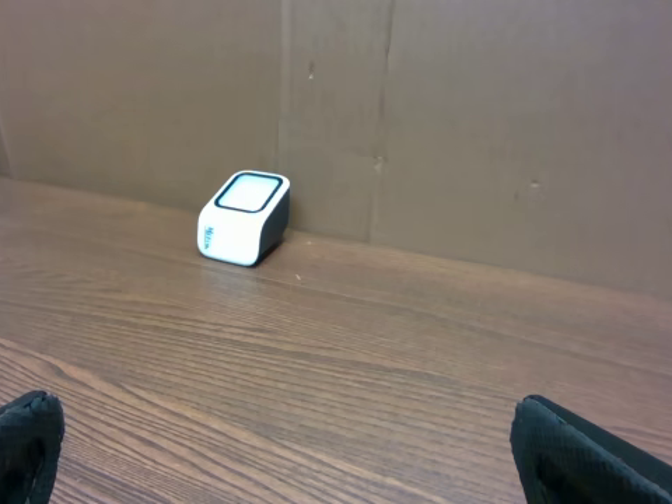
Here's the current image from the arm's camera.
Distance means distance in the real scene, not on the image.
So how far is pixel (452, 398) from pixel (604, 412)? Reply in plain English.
Pixel (604, 412) lies at a distance from pixel (452, 398) of about 0.119 m.
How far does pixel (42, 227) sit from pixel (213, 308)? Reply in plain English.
The Euclidean distance from pixel (213, 308) to pixel (42, 227) measures 0.359 m.
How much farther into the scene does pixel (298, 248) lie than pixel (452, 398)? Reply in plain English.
The offset in depth of pixel (298, 248) relative to pixel (452, 398) is 0.248 m.
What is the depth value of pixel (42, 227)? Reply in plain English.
The range from the camera to pixel (42, 227) is 0.635 m.
